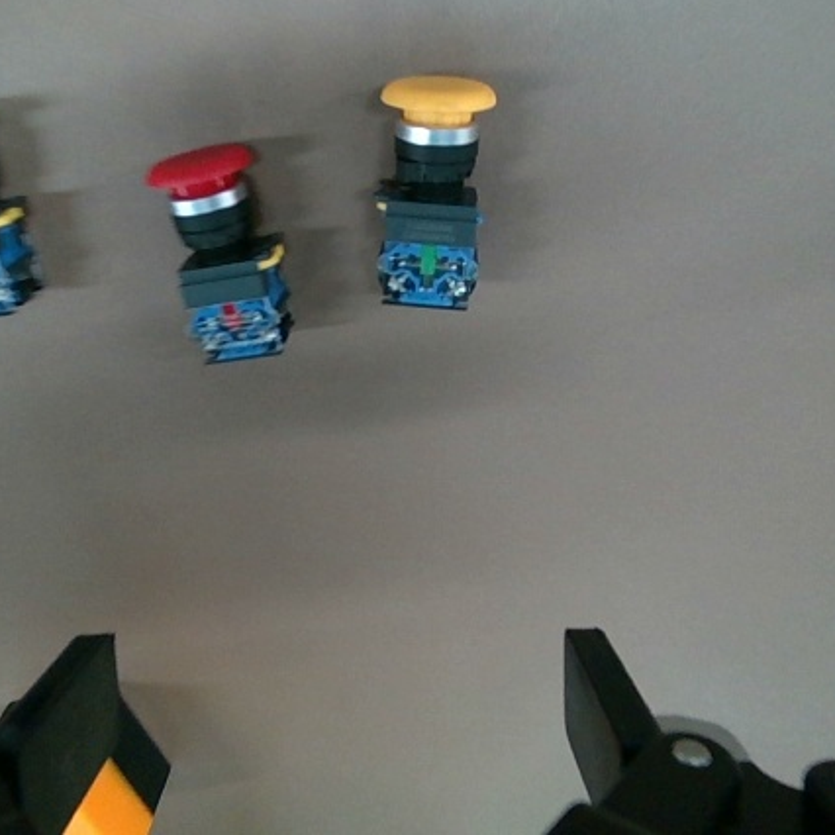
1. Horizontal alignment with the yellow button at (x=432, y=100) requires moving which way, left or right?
right
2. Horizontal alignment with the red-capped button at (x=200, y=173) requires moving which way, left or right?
left
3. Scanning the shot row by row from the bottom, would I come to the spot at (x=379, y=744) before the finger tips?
yes
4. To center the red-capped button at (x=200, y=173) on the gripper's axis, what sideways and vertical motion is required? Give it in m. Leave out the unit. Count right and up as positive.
-0.055, 0.115
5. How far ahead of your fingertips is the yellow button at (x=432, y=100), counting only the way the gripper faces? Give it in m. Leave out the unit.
0.103
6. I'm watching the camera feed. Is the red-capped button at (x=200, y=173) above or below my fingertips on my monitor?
above
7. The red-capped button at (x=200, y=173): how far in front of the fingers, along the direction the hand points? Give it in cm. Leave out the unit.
11.6
